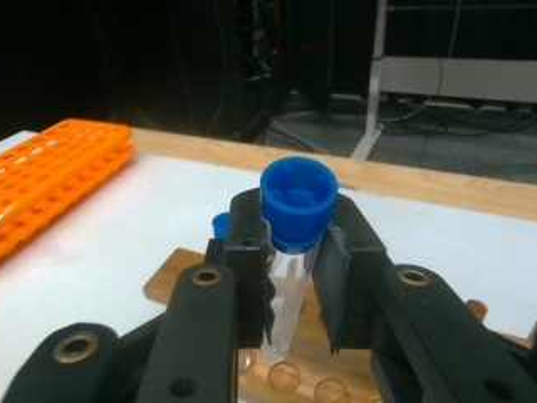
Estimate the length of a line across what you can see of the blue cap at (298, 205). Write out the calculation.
Physical span ≈ 2.1 cm
Edge pixels: (298, 157), (298, 251)
Span in pixels = 251 − 157 = 94 px
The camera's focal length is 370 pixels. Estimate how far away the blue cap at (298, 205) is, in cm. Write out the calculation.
Distance = focal length × physical span / span in pixels = 370 × 2.1 / 94 = 8.3 cm
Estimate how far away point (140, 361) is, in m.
0.063
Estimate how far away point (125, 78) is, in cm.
156.7
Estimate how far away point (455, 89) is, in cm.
147.7
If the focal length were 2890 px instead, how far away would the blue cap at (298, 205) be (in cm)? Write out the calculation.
Distance = focal length × physical span / span in pixels = 2890 × 2.1 / 94 = 64.6 cm
